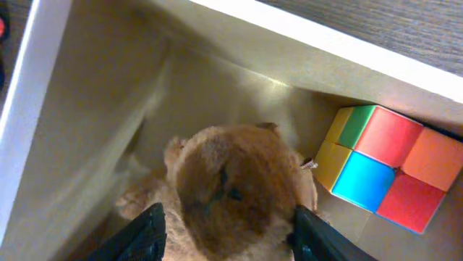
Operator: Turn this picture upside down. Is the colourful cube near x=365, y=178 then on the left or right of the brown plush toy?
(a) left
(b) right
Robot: (a) left
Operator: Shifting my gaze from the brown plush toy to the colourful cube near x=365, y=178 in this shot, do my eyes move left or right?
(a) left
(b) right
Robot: (b) right
